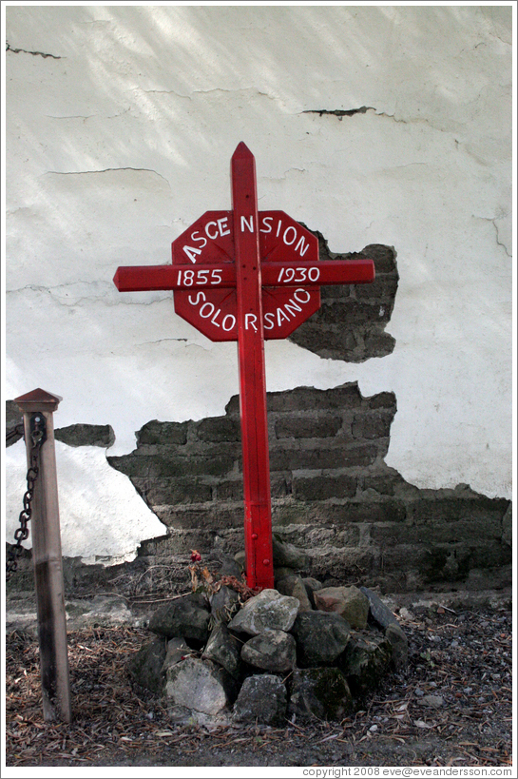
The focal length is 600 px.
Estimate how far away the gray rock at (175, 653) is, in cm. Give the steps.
Opposite edges: (161, 671), (192, 649)
Actual span ≈ 15.1 cm
Apparent span = √((192 - 161)² + (671 - 649)²) = 38 px
Distance from the camera = focal length · actual span / apparent span = 600 · 15.1 / 38 = 238.4 cm
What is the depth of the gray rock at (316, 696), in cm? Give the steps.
Opposite edges: (289, 698), (352, 698)
Actual span ≈ 24.1 cm
Apparent span = 352 - 289 = 63 px
Distance from the camera = focal length · actual span / apparent span = 600 · 24.1 / 63 = 229.5 cm
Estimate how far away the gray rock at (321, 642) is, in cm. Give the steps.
Opposite edges: (291, 631), (350, 631)
Actual span ≈ 23.7 cm
Apparent span = 350 - 291 = 59 px
Distance from the camera = focal length · actual span / apparent span = 600 · 23.7 / 59 = 241.0 cm
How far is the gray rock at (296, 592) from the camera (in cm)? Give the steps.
Opposite edges: (278, 580), (311, 609)
Actual span ≈ 19.5 cm
Apparent span = √((311 - 278)² + (609 - 580)²) = 44 px
Distance from the camera = focal length · actual span / apparent span = 600 · 19.5 / 44 = 265.9 cm
